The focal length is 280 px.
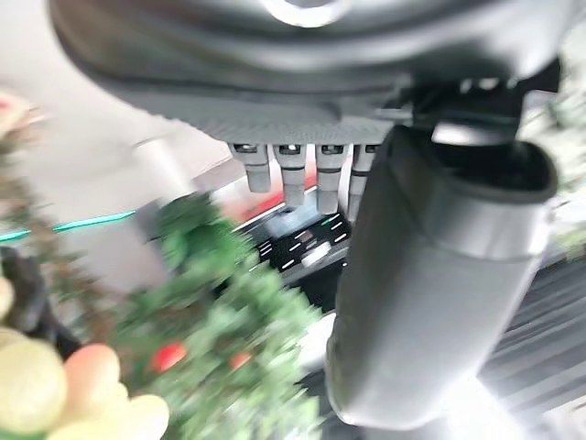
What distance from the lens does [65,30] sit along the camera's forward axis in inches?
1.92

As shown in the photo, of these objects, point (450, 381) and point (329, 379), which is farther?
point (329, 379)

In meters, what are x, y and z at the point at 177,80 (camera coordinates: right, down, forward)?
(-0.025, -0.029, 0.054)

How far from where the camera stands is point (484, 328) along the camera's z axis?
0.063 m

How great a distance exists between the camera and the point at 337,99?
5.6 cm

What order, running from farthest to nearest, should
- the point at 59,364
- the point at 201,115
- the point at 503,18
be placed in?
the point at 59,364
the point at 201,115
the point at 503,18

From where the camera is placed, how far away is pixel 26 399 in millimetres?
83

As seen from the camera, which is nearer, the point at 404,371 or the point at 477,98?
the point at 477,98

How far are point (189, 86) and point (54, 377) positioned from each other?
0.344ft

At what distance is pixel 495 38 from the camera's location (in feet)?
0.148

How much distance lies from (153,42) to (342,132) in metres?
0.043

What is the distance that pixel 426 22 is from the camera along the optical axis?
0.043 meters

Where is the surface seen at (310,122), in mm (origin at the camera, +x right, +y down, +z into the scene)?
(1, -25, 65)

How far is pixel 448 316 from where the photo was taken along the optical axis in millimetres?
63

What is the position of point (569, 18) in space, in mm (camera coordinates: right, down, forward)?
(41, -33, 42)

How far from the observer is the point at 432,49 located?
0.047 m

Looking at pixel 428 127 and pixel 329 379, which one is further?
pixel 329 379

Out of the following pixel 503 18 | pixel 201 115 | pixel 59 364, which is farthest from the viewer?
pixel 59 364

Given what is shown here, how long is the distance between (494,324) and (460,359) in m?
0.013

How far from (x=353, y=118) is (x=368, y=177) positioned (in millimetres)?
14

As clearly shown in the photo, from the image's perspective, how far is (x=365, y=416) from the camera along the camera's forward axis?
0.089m

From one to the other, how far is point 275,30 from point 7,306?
0.225 meters
